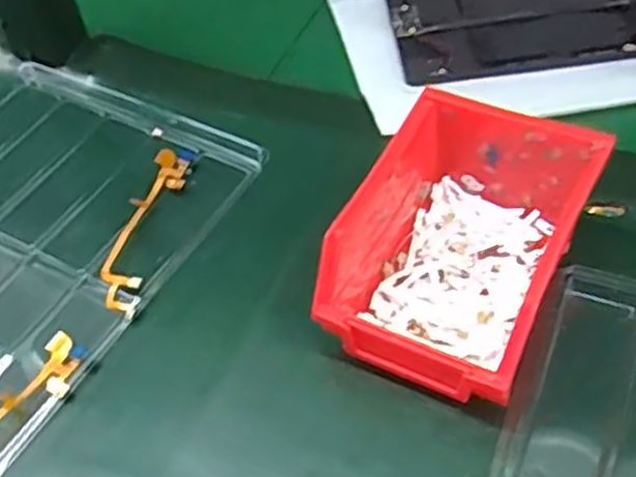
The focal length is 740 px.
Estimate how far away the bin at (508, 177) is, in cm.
39.1
